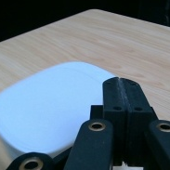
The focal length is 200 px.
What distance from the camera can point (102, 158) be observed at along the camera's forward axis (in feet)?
0.186

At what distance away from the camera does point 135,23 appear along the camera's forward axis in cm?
55.2

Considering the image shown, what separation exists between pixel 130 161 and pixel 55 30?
508 millimetres

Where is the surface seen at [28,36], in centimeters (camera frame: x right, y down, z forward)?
(-14.1, -12.2, 52.4)

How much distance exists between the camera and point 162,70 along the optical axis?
362mm

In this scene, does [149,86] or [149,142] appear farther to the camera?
[149,86]

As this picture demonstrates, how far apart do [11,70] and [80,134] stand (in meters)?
0.367

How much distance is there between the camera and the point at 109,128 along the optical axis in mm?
71

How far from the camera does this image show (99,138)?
65mm

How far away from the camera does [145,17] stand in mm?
1504

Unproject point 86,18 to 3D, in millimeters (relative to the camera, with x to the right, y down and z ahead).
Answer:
(4, -200, 609)

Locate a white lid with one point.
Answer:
(46, 104)

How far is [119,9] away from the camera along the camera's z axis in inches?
55.07

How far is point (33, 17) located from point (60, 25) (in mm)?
543

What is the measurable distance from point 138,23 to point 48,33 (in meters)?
0.245

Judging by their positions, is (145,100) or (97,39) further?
(97,39)

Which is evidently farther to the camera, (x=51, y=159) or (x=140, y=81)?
(x=140, y=81)

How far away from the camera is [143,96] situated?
0.087m
